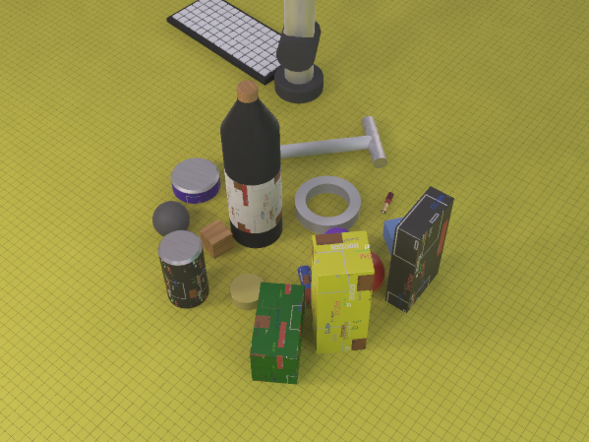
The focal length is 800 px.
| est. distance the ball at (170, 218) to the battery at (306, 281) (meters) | 0.24 |
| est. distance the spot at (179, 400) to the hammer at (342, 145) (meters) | 0.56 |
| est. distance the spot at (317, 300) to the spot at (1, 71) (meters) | 0.92 |
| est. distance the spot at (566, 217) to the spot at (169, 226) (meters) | 0.67 |
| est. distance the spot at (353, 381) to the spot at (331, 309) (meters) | 0.13 |
